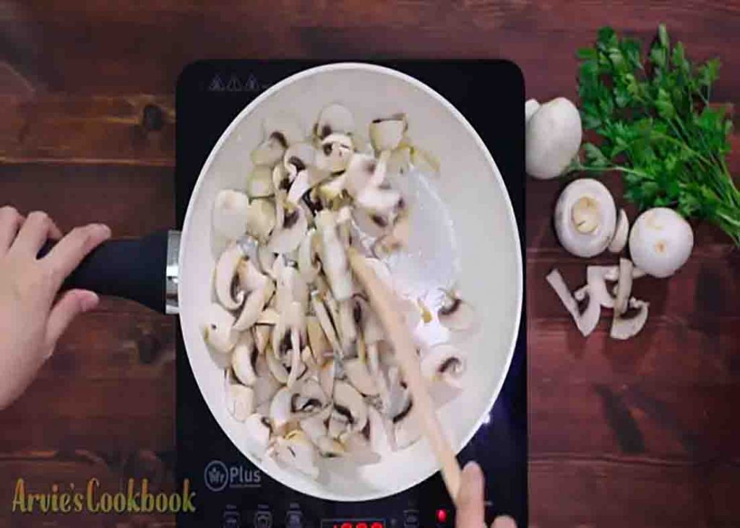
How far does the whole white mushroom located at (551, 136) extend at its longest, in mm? Probably 58 mm.
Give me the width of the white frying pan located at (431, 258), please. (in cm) Close to 27.8 cm.
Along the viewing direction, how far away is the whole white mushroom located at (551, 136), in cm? Approximately 100.3 cm.
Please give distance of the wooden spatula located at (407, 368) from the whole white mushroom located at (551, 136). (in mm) It comes to 190 mm.
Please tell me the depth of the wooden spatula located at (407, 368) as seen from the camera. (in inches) The wooden spatula located at (407, 368) sits about 37.7 in away.
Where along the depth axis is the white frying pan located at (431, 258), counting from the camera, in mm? Its depth is about 1025 mm.
